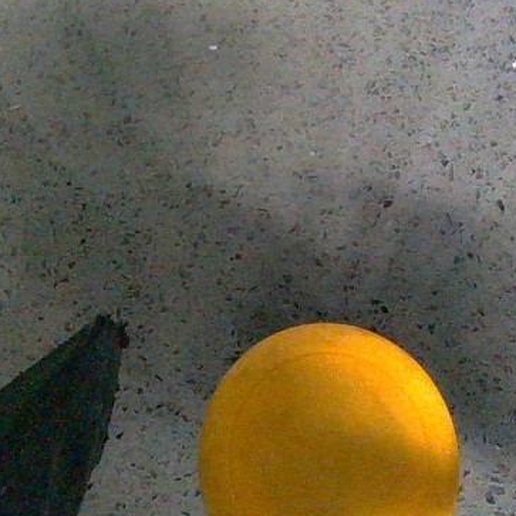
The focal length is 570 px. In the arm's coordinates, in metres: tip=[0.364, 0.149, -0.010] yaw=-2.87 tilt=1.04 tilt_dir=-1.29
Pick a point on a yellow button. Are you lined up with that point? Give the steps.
Yellow button: at (329, 438)
Spot straight below the gripper: (343, 338)
Offset right in the picture ≈ -0.004 m
Offset up in the picture ≈ -0.020 m
Picture right, in the arm's axes = (cos(yaw), sin(yaw)) = (cos(-2.87), sin(-2.87)) = (-0.963, -0.268)
Picture up, in the arm's axes = (-sin(yaw), cos(yaw)) = (0.268, -0.963)
Move = offset right × picture right + offset up × picture up = -0.004 × (-0.963, -0.268) + (-0.020) × (0.268, -0.963) = (-0.002, 0.020) m
New position = tip + move = (0.364, 0.149) + (-0.002, 0.020) = (0.362, 0.169) m
Length of the move = √((-0.002)² + 0.020²) = 0.02010 m
Lined up (within 0.02 m)? 0.02010 ≥ 0.02, so no
